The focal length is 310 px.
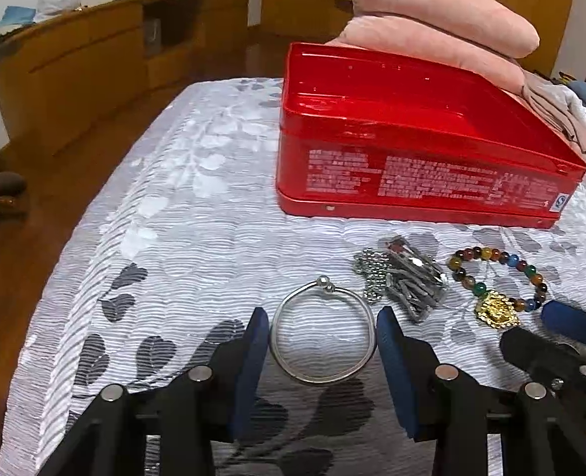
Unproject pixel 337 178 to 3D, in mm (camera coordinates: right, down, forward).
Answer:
(26, -34, 174)

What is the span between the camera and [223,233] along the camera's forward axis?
7.11 inches

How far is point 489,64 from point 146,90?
170.7 cm

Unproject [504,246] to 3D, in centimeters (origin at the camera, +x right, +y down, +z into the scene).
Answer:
(15.2, 0.7, 18.5)

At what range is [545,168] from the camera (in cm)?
15.8

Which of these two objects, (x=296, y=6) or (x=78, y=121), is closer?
(x=78, y=121)

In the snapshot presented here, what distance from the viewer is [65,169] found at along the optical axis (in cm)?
106.0

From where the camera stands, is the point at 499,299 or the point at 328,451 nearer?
the point at 328,451

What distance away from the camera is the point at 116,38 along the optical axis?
1.129 m

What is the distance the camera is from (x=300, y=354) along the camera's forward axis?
0.431 ft

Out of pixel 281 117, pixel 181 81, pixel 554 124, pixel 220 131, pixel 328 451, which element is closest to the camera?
pixel 328 451

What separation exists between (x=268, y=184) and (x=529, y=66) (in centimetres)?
364.6

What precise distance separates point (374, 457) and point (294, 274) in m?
0.099

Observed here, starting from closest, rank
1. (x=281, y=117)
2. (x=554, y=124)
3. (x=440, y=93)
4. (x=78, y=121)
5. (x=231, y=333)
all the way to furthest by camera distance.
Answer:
1. (x=231, y=333)
2. (x=281, y=117)
3. (x=440, y=93)
4. (x=554, y=124)
5. (x=78, y=121)

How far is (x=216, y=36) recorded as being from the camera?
1.936m

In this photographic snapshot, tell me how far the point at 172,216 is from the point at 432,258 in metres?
0.166

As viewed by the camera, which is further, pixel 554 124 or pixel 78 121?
pixel 78 121

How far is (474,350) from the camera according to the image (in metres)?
0.130

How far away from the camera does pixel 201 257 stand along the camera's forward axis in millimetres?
166

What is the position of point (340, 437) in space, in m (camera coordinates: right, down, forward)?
(0.017, 0.080, 0.104)

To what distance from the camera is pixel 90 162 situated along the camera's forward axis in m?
1.091

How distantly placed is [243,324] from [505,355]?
0.408ft

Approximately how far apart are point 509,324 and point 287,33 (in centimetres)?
406.7
